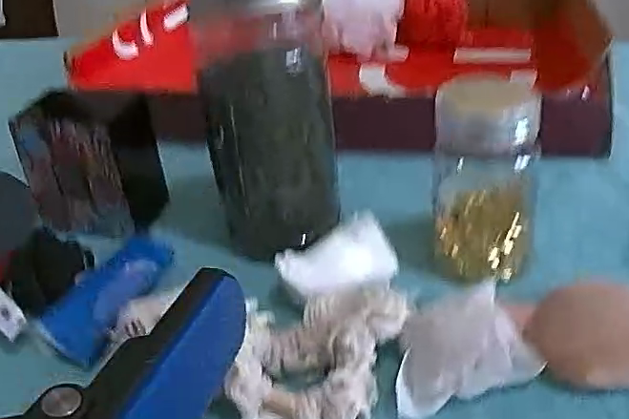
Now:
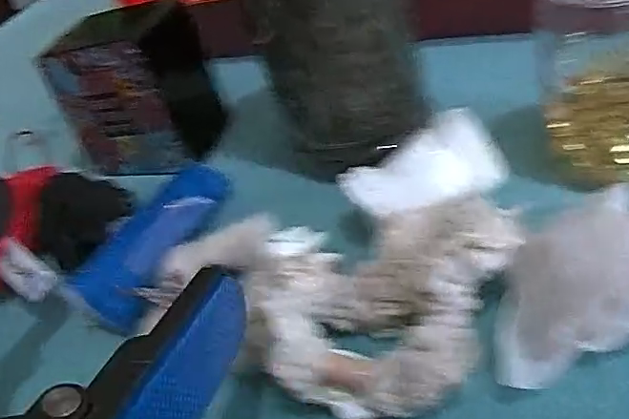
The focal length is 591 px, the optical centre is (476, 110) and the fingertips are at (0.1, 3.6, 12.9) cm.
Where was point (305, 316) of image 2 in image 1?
[252, 358]
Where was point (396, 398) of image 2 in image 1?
out of view
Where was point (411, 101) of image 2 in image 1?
[331, 202]
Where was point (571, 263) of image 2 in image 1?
[447, 335]
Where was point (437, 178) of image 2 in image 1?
[348, 266]
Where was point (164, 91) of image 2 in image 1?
[119, 166]
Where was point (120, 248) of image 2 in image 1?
[83, 297]
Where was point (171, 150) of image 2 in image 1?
[121, 219]
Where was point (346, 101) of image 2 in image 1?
[280, 197]
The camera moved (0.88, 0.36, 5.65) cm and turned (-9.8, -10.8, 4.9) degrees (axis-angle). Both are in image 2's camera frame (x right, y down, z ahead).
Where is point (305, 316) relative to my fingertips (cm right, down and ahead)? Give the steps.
In image 1: (252, 358)
Lens distortion: too large to triangulate
Depth ≈ 13.2 cm
Right of the camera ≈ -4.1 cm
Down from the camera ≈ 5.0 cm
Offset = (right, down, depth) − fingertips = (-4.1, 5.0, 13.2) − (0.1, 3.6, 12.9) = (-4.2, 1.4, 0.3) cm
Is that point where the fingertips would close? maybe
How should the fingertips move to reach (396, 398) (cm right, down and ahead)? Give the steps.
In image 1: out of view, so can't triangulate
Depth ≈ 12.5 cm
Right of the camera ≈ -1.9 cm
Down from the camera ≈ 6.7 cm
Offset = (right, down, depth) − fingertips = (-1.9, 6.7, 12.5) − (0.1, 3.6, 12.9) = (-2.0, 3.1, -0.4) cm
Is that point where the fingertips would close? no
